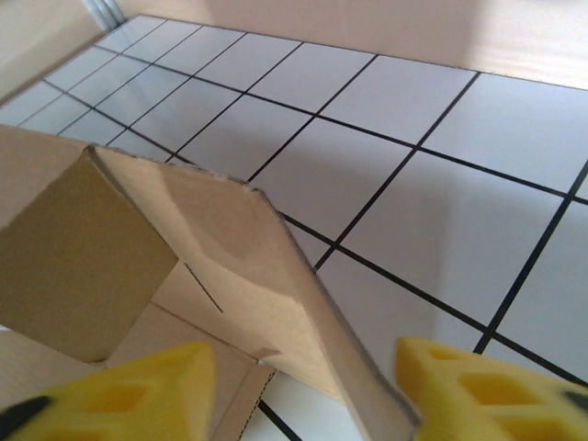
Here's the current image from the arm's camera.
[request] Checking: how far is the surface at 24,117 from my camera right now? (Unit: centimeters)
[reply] 51.0 centimeters
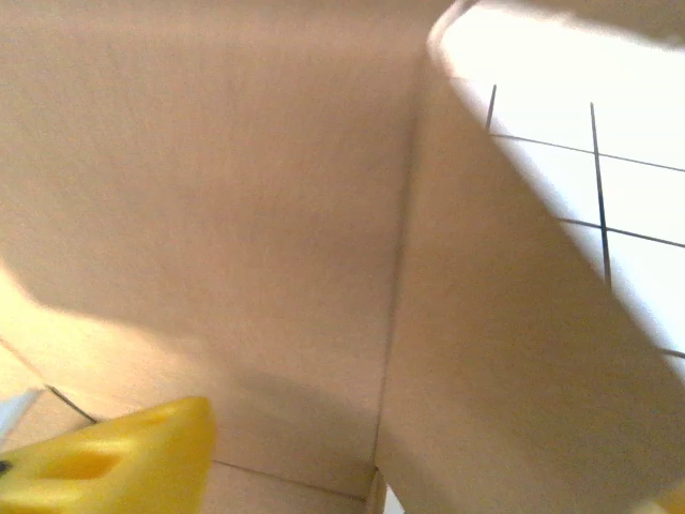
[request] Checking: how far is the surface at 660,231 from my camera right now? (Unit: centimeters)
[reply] 31.9 centimeters
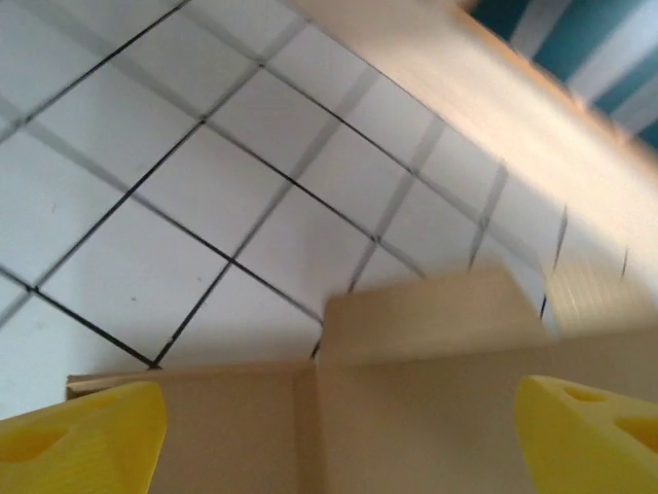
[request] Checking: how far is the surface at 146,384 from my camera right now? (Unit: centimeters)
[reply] 8.8 centimeters
